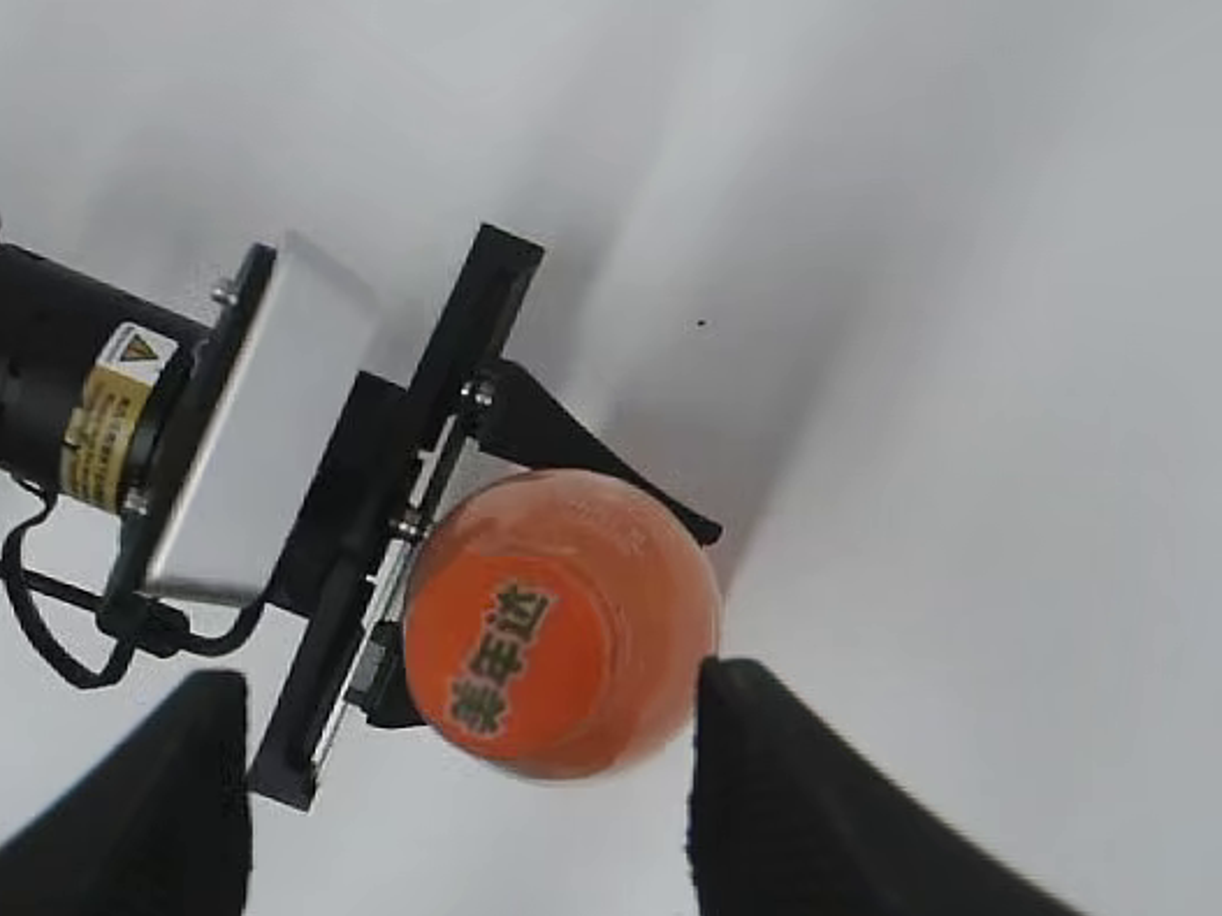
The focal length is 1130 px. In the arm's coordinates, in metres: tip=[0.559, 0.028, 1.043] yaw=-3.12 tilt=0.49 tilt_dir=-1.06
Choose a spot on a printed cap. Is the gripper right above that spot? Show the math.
Printed cap: at (504, 634)
Spot straight below the gripper: (535, 699)
Gap right in the picture ≈ -0.005 m
Gap up in the picture ≈ 0.008 m
Picture right, in the arm's axes = (cos(yaw), sin(yaw)) = (cos(-3.12), sin(-3.12)) = (-1.000, -0.022)
Picture up, in the arm's axes = (-sin(yaw), cos(yaw)) = (0.022, -1.000)
Move = gap right × picture right + gap up × picture up = -0.005 × (-1.000, -0.022) + 0.008 × (0.022, -1.000) = (0.005, -0.008) m
Goal = tip + move = (0.559, 0.028) + (0.005, -0.008) = (0.564, 0.020) m
Length of the move = √(0.005² + (-0.008)²) = 0.009 m
Lined up (within 0.02 m)? 0.009 < 0.02, so yes
